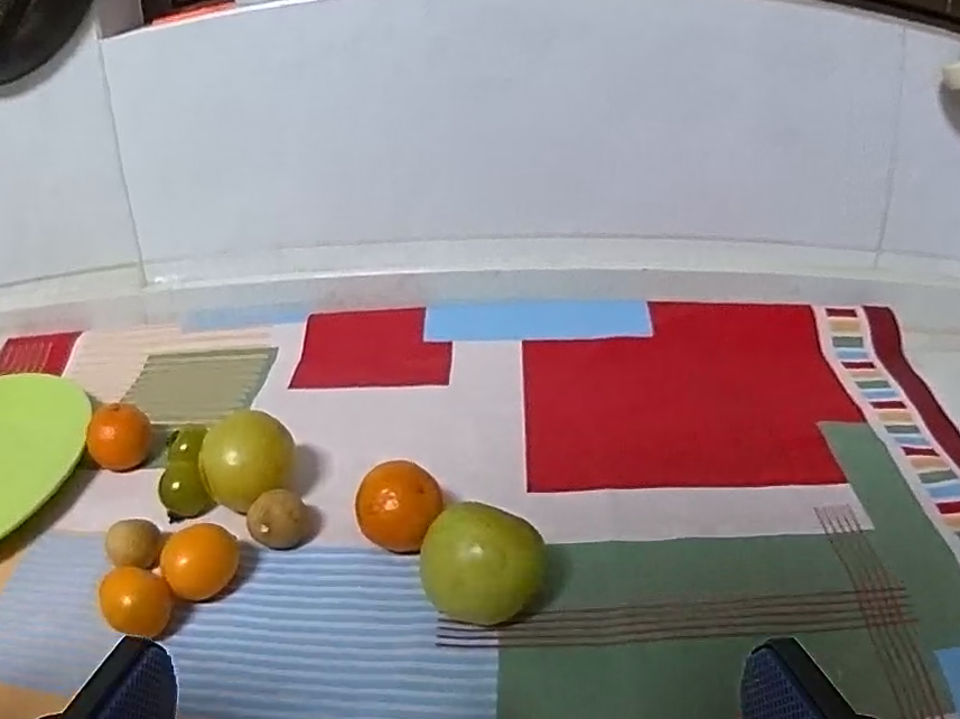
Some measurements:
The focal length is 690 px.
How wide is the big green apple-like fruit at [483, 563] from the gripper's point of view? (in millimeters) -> Around 51 millimeters, I'd say.
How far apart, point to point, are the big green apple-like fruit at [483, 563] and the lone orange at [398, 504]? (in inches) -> It comes to 2.3 inches.
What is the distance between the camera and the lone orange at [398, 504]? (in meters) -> Approximately 0.296 meters.
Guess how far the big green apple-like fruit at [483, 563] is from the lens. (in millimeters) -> That's 255 millimeters.
